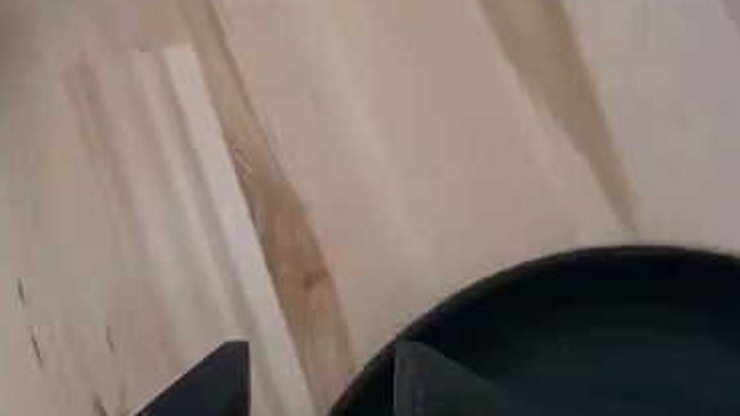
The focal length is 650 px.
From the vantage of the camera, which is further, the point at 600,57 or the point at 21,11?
the point at 600,57

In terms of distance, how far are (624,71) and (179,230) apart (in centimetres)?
15.6

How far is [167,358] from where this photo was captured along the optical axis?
0.16m

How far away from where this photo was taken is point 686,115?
23.3cm

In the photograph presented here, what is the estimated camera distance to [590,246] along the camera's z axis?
205 millimetres

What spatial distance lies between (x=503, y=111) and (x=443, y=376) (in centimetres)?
14.2

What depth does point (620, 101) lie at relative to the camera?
0.753ft

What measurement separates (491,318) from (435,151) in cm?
5.6

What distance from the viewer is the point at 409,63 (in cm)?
21.8

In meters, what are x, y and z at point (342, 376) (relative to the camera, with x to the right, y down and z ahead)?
(-0.008, 0.045, 0.173)

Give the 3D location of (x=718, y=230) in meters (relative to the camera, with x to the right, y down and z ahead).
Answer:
(0.106, 0.008, 0.217)

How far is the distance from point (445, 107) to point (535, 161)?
0.03 m

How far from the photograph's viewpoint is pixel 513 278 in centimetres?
18.3

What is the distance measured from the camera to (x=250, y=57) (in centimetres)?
20.7

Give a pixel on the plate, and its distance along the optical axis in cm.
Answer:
(630, 392), 18.2 cm

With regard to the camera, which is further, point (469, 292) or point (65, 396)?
point (469, 292)

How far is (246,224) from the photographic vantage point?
18.4 centimetres

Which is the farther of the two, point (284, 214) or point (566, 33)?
point (566, 33)
